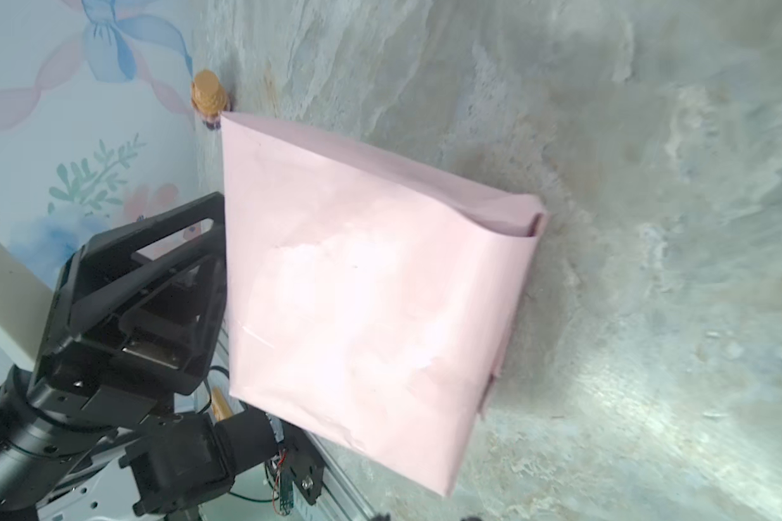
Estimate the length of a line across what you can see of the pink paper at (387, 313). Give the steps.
True size ≈ 12.5 cm
Edge pixels: (228, 265), (502, 349)
Size in the image = sqrt((502 - 228)^2 + (349 - 265)^2) = 287 px
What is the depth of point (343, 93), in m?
0.317
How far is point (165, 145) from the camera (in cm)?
58.8
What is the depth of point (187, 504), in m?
0.422
